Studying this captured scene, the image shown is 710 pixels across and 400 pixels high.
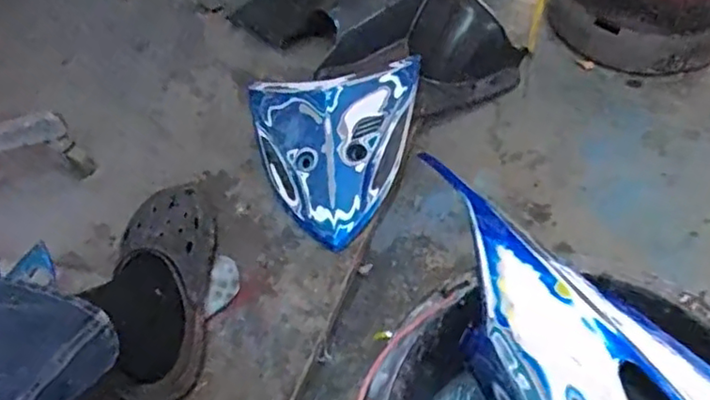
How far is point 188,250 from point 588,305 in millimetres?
483

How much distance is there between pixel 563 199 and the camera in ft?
2.846

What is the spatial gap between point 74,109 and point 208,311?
1.709 ft

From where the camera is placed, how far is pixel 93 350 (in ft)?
1.835

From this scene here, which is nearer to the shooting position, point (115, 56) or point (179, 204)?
point (179, 204)

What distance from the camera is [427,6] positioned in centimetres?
98.7

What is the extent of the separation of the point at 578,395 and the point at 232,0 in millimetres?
1129

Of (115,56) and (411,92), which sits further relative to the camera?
(115,56)

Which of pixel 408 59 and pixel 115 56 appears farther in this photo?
pixel 115 56

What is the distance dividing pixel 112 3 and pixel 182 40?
313mm

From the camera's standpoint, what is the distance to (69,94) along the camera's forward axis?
43.30 inches

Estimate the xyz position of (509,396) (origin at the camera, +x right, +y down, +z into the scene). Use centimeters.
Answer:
(11.5, 14.6, 45.9)

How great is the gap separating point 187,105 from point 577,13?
2.138 feet

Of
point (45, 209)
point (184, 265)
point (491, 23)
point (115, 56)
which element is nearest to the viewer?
point (184, 265)

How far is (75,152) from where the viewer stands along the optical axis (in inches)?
36.42

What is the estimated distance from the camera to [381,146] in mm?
876

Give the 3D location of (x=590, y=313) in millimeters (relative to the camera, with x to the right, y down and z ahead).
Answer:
(176, 85, 463)

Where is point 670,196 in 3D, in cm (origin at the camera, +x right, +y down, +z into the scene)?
(44.0, -0.5, 86.4)

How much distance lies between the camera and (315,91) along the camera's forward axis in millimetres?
916

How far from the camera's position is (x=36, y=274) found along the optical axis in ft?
2.442

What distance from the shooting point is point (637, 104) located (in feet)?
3.145

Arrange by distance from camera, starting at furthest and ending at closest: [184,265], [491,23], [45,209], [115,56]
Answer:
[115,56] → [491,23] → [45,209] → [184,265]

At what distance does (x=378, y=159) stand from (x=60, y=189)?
18.34 inches
